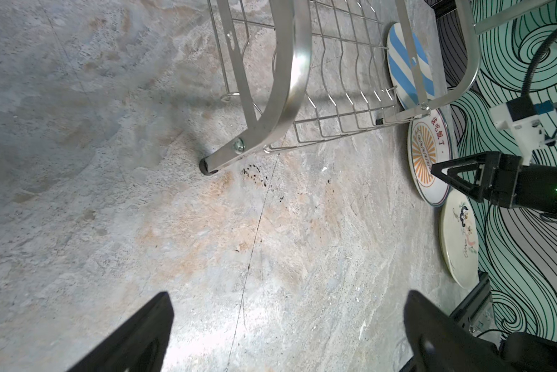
**Question:** How far from the tips of my gripper is the dish rack seen at <304, 20>?
[a] 10.8 centimetres
[b] 16.4 centimetres
**Answer:** a

